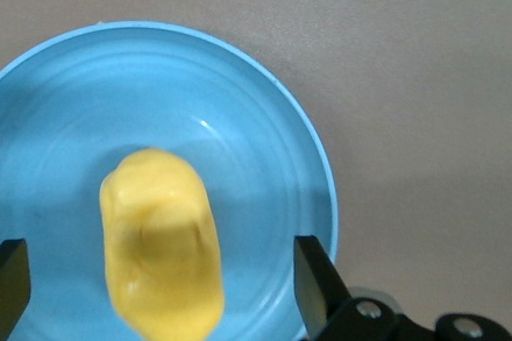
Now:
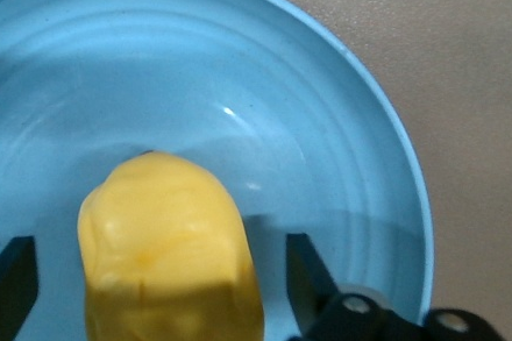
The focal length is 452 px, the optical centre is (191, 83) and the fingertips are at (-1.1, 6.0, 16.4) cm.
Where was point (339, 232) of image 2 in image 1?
[279, 204]
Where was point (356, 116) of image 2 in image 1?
[288, 125]
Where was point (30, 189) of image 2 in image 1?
[63, 176]
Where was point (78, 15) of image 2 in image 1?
[96, 57]
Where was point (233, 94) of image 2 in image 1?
[204, 110]
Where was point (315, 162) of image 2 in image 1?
[262, 156]
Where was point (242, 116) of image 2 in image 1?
[211, 125]
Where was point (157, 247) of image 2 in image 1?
[151, 205]
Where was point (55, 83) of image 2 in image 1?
[80, 102]
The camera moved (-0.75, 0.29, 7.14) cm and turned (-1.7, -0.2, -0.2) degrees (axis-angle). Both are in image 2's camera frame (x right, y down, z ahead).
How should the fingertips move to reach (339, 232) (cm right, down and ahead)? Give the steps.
In image 1: (279, 204)
Lens distortion: small
With the camera's turn undone = (279, 204) rotated by (1.7, 0.2, 0.2) degrees = (280, 190)
Disparity in x = 280 - 339 = -59 px
Pixels from centre = 280 - 191 = 89 px
Depth = (focal length · move right - pixels from centre · move ahead) / disparity = (452 · (-0.75) - 89 · 7.14) / (-59) = (-339 - 635.46) / (-59) = -974.46 / (-59) = 16.5 cm
Right of the camera = (x - centre x) · depth / focal length = (339 - 191) · 16.5 / 452 = 5.4 cm
Down from the camera = (y - centre y) · depth / focal length = (232 - 83) · 16.5 / 452 = 5.4 cm
From the fingertips = (right, down, depth) - fingertips = (5.4, 5.4, 16.5) - (-1.1, 6.0, 16.4) = (6.5, -0.6, 0.1) cm
Would the fingertips close on that exact spot? no
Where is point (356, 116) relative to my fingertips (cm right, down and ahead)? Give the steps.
In image 1: (288, 125)
Lens distortion: small
With the camera's turn undone = (288, 125) rotated by (1.7, 0.2, 0.2) degrees = (289, 112)
Disparity in x = 289 - 356 = -67 px
Pixels from centre = 289 - 191 = 98 px
Depth = (focal length · move right - pixels from centre · move ahead) / disparity = (452 · (-0.75) - 98 · 7.14) / (-67) = (-339 - 699.72) / (-67) = -1038.72 / (-67) = 15.5 cm
Right of the camera = (x - centre x) · depth / focal length = (356 - 191) · 15.5 / 452 = 5.7 cm
Down from the camera = (y - centre y) · depth / focal length = (116 - 83) · 15.5 / 452 = 1.1 cm
From the fingertips = (right, down, depth) - fingertips = (5.7, 1.1, 15.5) - (-1.1, 6.0, 16.4) = (6.8, -4.9, -0.9) cm
Would the fingertips close on that exact spot? no
